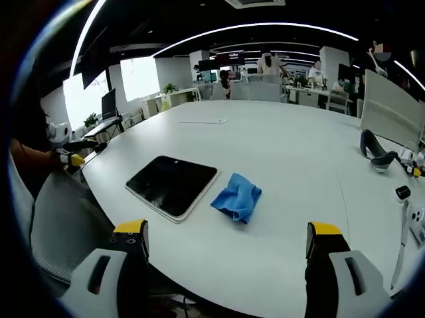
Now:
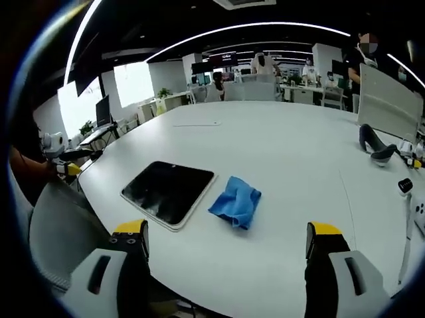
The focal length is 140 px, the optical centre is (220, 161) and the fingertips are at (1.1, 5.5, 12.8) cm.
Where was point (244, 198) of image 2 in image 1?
[245, 194]
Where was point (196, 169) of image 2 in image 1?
[200, 165]
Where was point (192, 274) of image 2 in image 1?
[192, 265]
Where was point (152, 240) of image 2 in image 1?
[154, 234]
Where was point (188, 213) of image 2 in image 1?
[190, 206]
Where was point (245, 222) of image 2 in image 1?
[245, 216]
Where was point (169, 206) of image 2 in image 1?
[172, 199]
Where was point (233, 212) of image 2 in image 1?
[234, 206]
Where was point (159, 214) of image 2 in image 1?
[162, 206]
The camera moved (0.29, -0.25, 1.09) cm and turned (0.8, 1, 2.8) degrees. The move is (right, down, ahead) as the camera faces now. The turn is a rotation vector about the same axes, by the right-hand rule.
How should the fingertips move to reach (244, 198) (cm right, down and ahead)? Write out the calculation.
Same point in image 1: (245, 194)
Lens distortion: small
Corrected for the turn = (245, 194) rotated by (-0.8, -1, -2.8) degrees = (244, 195)
Parallax in y = 195 - 198 = -3 px, too small to triangulate
Depth ≈ 21.3 cm
Right of the camera ≈ 3.8 cm
Down from the camera ≈ 5.8 cm
From the fingertips = (right, down, depth) - fingertips = (3.8, 5.8, 21.3) - (1.1, 5.5, 12.8) = (2.7, 0.3, 8.5) cm
Is that point where the fingertips would close? no
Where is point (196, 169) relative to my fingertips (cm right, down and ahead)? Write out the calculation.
Same point in image 1: (200, 165)
Lens distortion: small
Corrected for the turn = (200, 165) rotated by (-0.8, -1, -2.8) degrees = (198, 168)
Parallax in x = 198 - 196 = 2 px, too small to triangulate
Depth ≈ 34.4 cm
Right of the camera ≈ -5.8 cm
Down from the camera ≈ 2.2 cm
From the fingertips = (right, down, depth) - fingertips = (-5.8, 2.2, 34.4) - (1.1, 5.5, 12.8) = (-6.9, -3.3, 21.6) cm
Is that point where the fingertips would close? no
